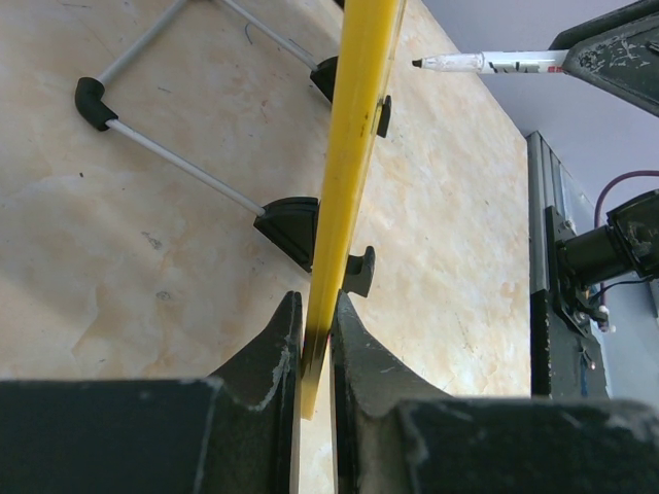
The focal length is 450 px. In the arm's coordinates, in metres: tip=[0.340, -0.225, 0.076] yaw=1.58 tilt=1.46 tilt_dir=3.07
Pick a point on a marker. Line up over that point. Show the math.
Marker: at (486, 62)
Spot straight below the gripper: (223, 358)
Gap right in the picture ~ 0.063 m
Gap up in the picture ~ 0.125 m
Picture right, in the arm's axes = (cos(yaw), sin(yaw)) = (cos(1.58), sin(1.58)) = (-0.009, 1.000)
Picture up, in the arm's axes = (-sin(yaw), cos(yaw)) = (-1.000, -0.009)
Move = gap right * picture right + gap up * picture up = 0.063 * (-0.009, 1.000) + 0.125 * (-1.000, -0.009) = (-0.126, 0.062) m
Goal = tip + move = (0.340, -0.225) + (-0.126, 0.062) = (0.214, -0.163) m
Length of the move = sqrt((-0.126)**2 + 0.062**2) = 0.140 m
Lined up already (within 0.02 m)? 0.140 >= 0.02, so no
